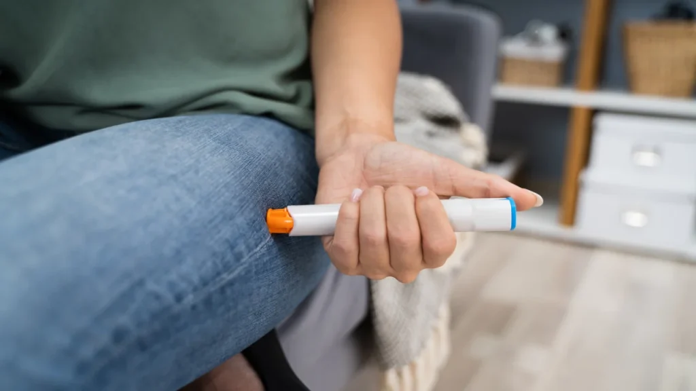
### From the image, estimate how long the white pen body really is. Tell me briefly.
0.133 metres.

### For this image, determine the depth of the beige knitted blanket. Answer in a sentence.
I'd estimate 0.743 metres.

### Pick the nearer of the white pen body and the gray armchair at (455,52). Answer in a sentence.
The white pen body is closer.

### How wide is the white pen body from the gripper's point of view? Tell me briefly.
Close to 0.021 metres.

